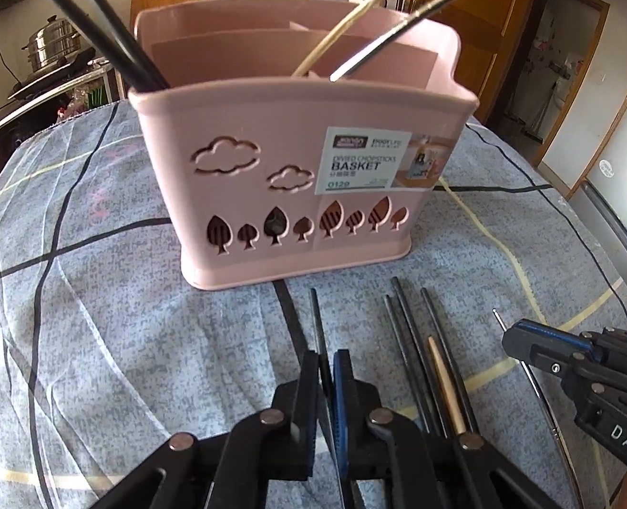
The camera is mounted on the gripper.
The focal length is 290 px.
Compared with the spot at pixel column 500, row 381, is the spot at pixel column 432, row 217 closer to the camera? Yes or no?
No.
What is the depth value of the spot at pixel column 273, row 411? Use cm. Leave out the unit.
7.8
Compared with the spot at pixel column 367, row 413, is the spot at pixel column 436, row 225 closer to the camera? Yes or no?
No.
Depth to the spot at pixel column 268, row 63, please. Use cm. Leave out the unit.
11.3
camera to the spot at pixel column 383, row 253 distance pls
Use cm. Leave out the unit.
17.8
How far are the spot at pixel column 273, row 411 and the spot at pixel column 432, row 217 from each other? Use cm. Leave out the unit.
18.7
